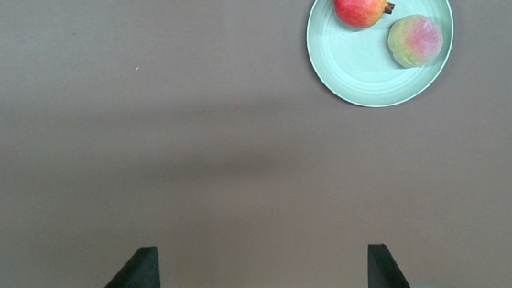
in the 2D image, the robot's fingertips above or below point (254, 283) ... above
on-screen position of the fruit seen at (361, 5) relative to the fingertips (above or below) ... above
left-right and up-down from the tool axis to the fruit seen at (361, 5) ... 12 cm right and 18 cm up
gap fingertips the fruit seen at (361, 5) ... 42 cm
